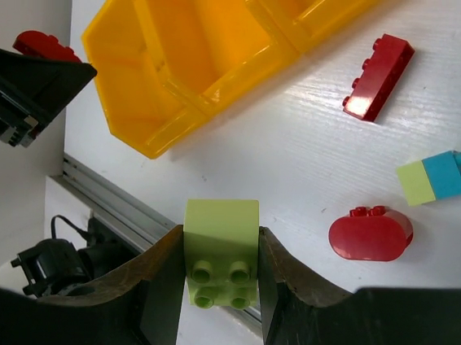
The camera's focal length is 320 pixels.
(1) What's the grasp width for the red round-topped lego seen at (376, 233) (metres)? Format: JSON
Solution: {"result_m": 0.043}
(2) Determine the length of the red round-topped lego seen at (376, 233). Measure in metres. Format: JSON
Solution: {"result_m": 0.066}
